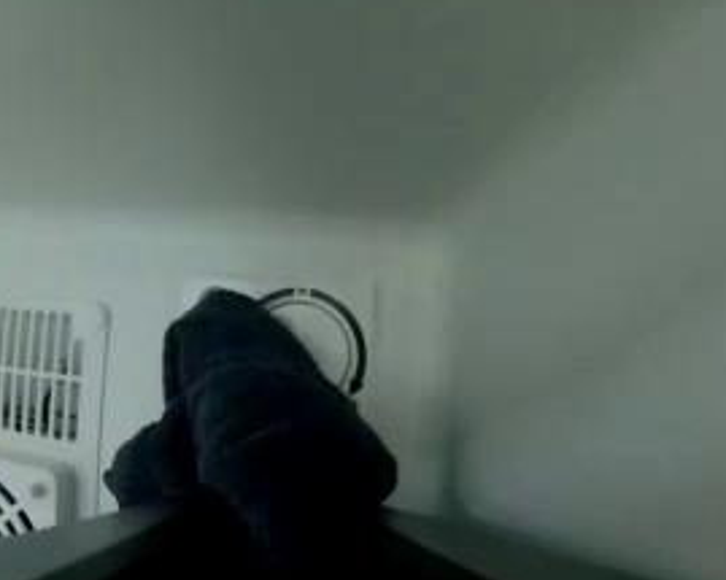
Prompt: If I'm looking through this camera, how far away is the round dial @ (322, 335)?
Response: About 129 mm.

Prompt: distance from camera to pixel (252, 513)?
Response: About 79 mm.

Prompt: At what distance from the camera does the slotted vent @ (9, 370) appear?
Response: Roughly 110 mm.

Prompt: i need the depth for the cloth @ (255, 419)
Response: Close to 93 mm.

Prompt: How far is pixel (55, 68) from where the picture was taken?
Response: It's about 60 mm away.

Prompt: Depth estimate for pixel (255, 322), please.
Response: The camera is 115 mm from pixel (255, 322).

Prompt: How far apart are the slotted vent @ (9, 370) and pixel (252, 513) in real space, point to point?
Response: 109 mm

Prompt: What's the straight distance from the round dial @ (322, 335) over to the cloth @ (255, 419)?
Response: The distance is about 42 mm.

